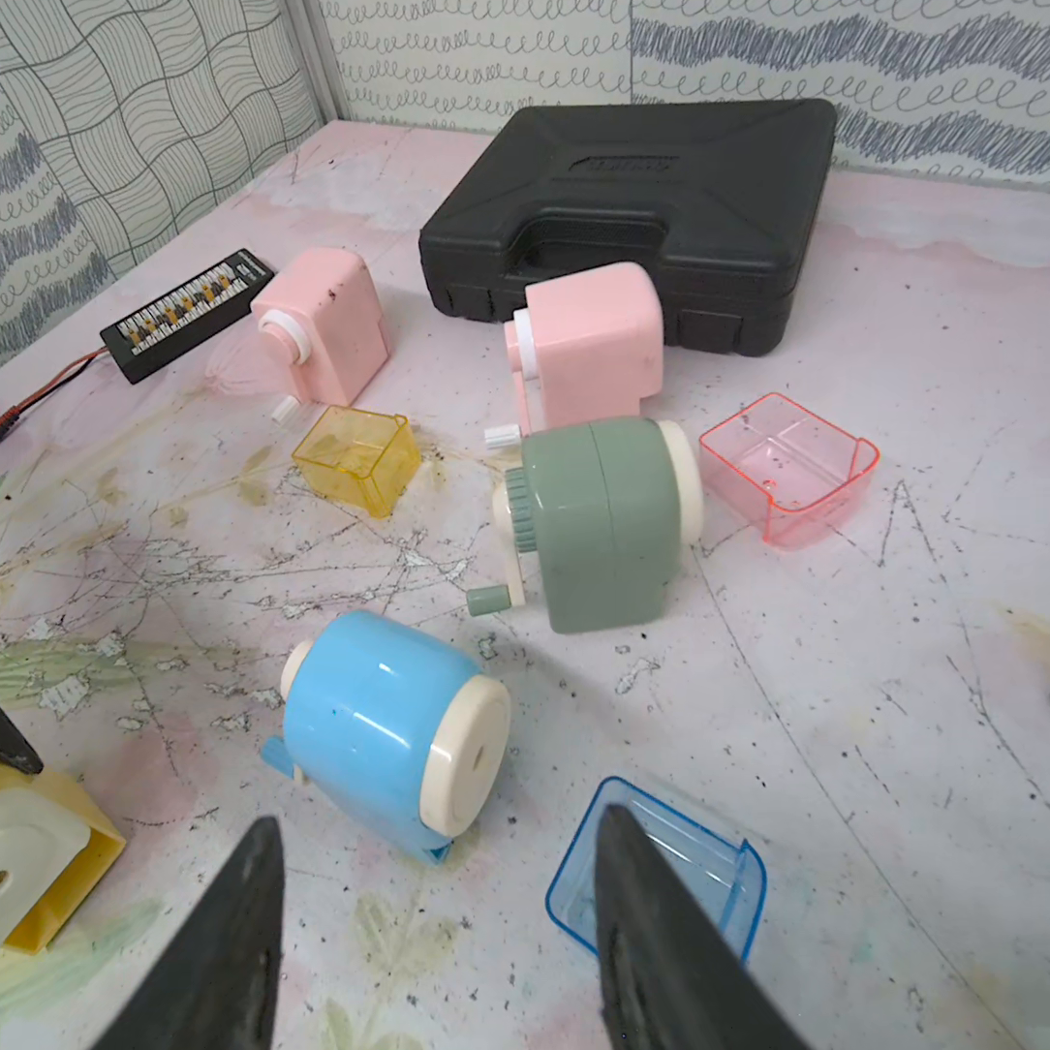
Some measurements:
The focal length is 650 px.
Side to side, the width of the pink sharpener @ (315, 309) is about 8 centimetres.
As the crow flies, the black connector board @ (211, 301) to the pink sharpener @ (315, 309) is 19 centimetres.
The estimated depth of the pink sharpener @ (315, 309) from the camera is 39 centimetres.
